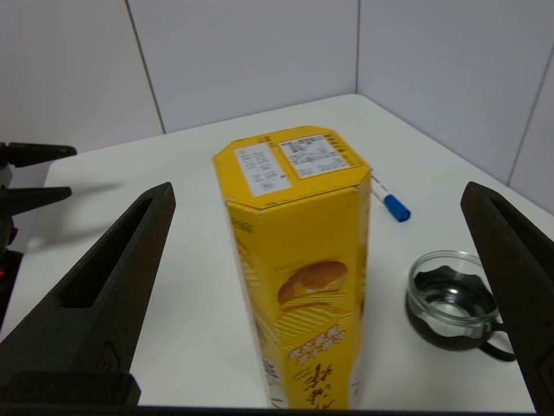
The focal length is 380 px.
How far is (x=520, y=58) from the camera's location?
420 mm

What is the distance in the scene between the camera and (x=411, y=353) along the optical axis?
12.41 inches

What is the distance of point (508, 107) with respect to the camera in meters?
0.45

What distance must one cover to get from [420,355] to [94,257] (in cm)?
30.2

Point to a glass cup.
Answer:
(452,300)

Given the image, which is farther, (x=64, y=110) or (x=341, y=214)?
(x=64, y=110)

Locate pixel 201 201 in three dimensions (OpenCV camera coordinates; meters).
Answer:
(-0.104, -0.009, 0.521)

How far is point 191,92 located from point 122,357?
646mm

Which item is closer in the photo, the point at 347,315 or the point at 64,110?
the point at 347,315

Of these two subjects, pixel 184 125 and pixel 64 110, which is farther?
pixel 184 125

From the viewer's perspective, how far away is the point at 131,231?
0.321ft

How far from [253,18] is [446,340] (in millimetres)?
574

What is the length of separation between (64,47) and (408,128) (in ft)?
1.87

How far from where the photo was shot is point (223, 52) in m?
0.65

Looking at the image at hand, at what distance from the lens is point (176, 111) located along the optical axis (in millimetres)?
677

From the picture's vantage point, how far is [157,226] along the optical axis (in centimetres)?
10.6

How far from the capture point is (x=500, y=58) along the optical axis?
1.460 feet

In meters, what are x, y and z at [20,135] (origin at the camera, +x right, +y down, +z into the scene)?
(-0.420, -0.118, 0.617)
